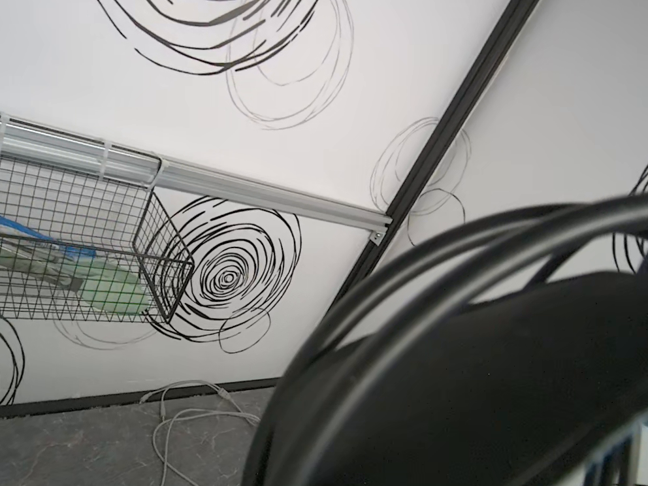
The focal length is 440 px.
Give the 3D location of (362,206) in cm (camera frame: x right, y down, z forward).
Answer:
(6.5, -6.3, 88.3)

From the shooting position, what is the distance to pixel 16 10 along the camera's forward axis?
40.5cm

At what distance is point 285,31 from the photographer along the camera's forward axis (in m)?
0.59

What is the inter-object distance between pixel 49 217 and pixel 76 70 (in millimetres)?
166

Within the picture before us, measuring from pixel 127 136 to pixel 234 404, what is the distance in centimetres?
55.2

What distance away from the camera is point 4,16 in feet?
1.32

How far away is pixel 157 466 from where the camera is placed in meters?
0.65

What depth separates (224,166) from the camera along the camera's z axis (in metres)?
0.65

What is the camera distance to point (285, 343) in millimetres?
984

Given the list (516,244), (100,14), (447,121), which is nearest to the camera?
(516,244)

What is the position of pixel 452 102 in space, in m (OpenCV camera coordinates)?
(0.224, -0.236, 0.869)

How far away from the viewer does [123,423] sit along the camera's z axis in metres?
0.68

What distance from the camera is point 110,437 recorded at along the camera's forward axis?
64.7 centimetres

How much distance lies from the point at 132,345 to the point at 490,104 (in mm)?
755

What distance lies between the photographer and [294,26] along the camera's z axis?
59.7cm

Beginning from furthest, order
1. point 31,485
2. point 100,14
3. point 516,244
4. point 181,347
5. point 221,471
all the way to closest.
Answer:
point 181,347
point 221,471
point 31,485
point 100,14
point 516,244

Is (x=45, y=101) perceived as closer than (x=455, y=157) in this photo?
Yes

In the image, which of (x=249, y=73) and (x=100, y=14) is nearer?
(x=100, y=14)

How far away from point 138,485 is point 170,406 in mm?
169

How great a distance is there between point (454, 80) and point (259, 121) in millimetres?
389

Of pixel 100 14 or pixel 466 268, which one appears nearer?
pixel 466 268

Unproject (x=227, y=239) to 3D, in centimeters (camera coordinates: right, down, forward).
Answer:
(-16.9, -0.4, 73.0)

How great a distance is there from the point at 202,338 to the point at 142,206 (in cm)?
34.1
